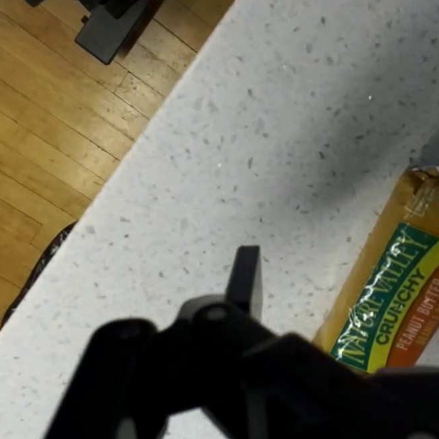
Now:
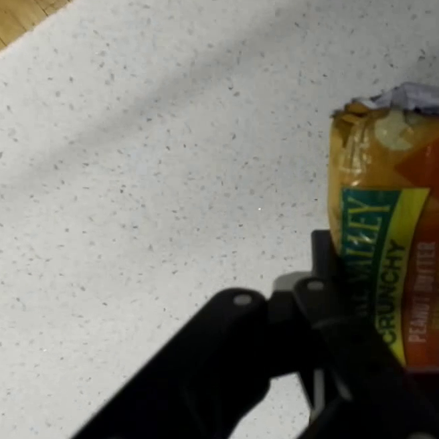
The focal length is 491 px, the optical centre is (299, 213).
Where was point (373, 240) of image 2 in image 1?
moved
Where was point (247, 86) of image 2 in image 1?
out of view
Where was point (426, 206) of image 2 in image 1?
moved
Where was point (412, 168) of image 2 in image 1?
moved
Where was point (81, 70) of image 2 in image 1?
[335, 1]
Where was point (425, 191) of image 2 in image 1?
moved
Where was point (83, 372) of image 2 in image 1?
hidden
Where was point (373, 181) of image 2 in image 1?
moved
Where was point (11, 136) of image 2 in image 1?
[260, 131]
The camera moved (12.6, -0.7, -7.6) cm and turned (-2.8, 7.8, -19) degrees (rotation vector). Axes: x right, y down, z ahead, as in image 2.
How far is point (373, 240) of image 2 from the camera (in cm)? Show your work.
In image 1: it moved, so can't triangulate
Estimated depth ≈ 13.9 cm
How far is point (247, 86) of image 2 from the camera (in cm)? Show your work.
In image 1: out of view, so can't triangulate
Estimated depth ≈ 25.9 cm
